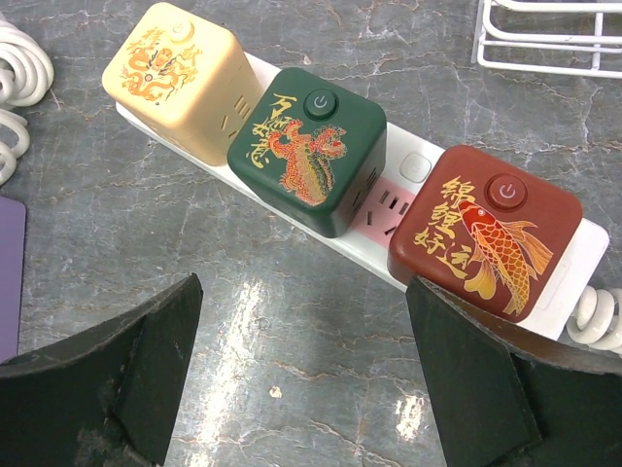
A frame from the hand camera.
If the green cube at [309, 148] tows the white power strip at [413, 156] behind it, which way is the pair heading in the image, right or left?
[A] right
[B] left
[B] left

Is it true that the white power strip at [413, 156] is anywhere but the right half of the image?
[A] no
[B] yes
[A] no

